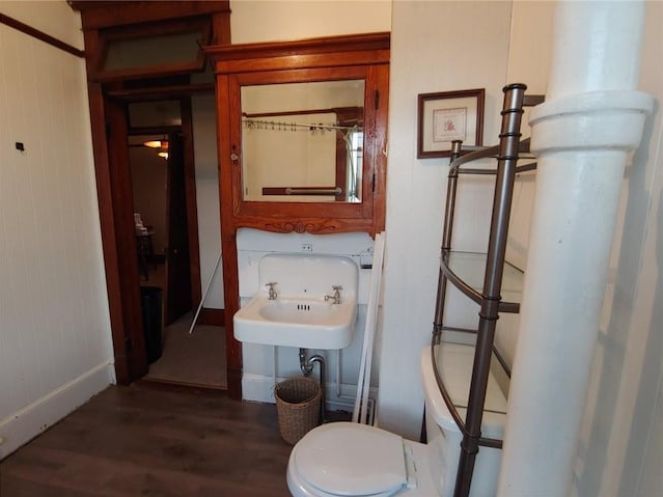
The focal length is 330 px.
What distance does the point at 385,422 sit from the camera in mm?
1424

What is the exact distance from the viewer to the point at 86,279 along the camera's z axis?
2114 millimetres

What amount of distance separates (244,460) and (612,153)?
1.93 m

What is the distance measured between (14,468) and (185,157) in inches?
94.4

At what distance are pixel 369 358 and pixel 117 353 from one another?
5.91 ft

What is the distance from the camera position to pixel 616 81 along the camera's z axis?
17.7 inches

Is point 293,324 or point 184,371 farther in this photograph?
point 184,371

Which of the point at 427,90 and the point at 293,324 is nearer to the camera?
the point at 427,90

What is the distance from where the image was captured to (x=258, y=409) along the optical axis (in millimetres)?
2082

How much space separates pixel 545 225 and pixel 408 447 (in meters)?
0.96

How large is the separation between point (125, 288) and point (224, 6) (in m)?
1.86

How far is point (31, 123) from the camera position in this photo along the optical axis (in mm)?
1750

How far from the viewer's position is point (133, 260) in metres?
2.30

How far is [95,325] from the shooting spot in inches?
86.5

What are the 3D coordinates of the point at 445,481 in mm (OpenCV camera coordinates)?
(303, 620, 878)

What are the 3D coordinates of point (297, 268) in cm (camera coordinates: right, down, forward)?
(-20, 12, 197)

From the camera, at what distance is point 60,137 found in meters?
1.91

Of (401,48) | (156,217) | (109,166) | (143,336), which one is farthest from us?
(156,217)

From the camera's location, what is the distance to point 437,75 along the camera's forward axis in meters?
1.17

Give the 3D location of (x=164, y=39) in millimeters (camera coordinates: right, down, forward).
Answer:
(-994, -1240, 1965)

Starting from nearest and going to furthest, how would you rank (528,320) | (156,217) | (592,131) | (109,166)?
(592,131), (528,320), (109,166), (156,217)

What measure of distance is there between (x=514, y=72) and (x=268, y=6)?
4.37ft

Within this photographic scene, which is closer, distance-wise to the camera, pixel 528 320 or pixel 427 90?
pixel 528 320
